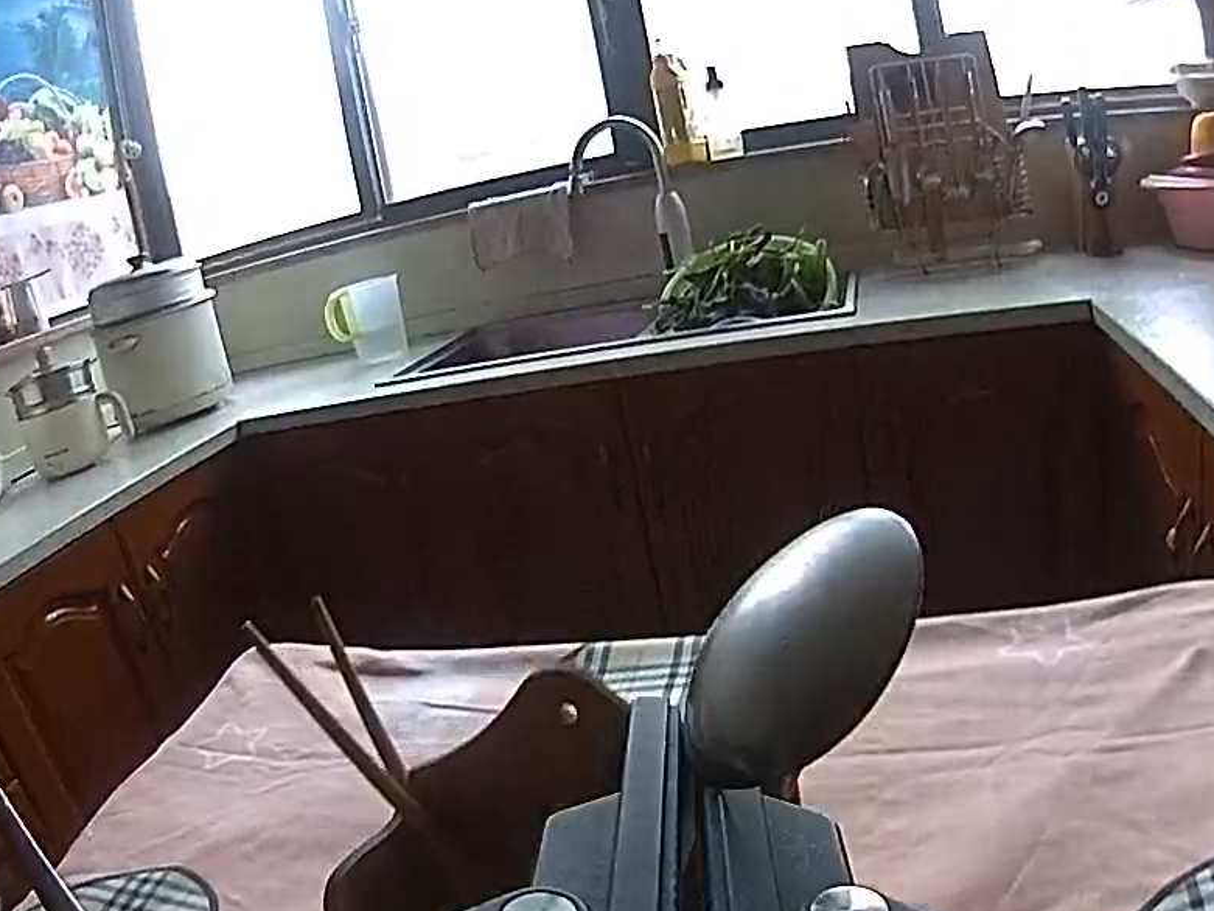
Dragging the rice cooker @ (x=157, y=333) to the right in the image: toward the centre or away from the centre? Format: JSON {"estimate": "toward the centre"}
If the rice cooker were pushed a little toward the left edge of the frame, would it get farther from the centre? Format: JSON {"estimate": "yes"}
